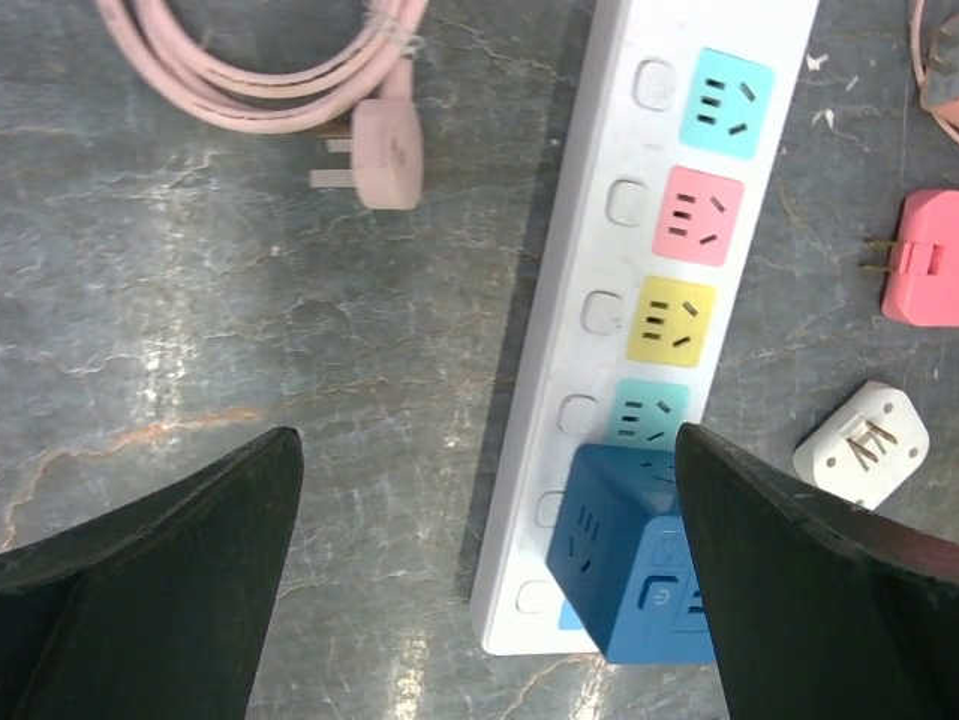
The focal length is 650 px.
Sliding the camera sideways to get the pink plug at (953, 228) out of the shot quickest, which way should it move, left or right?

Left.

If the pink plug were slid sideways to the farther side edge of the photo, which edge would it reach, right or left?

Left.

